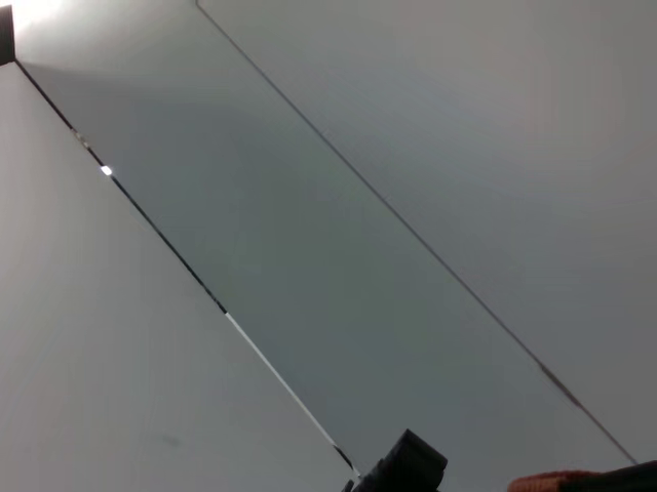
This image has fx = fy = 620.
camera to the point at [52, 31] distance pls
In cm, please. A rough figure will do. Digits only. 91
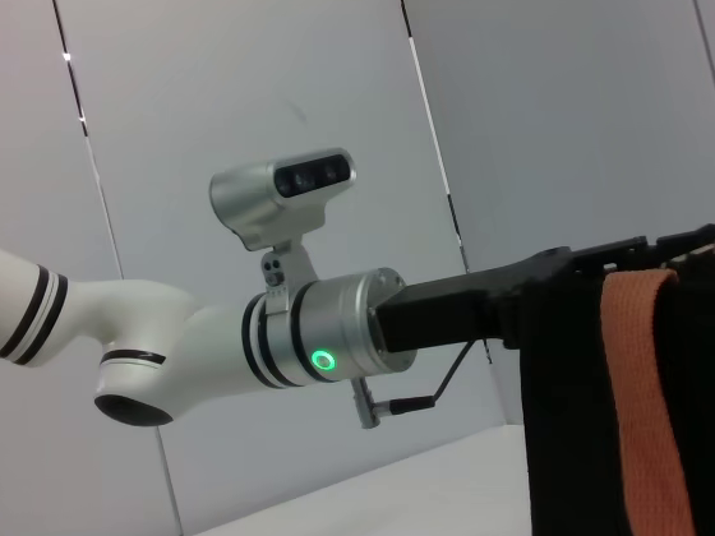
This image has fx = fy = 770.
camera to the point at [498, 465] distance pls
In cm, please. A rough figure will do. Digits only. 79
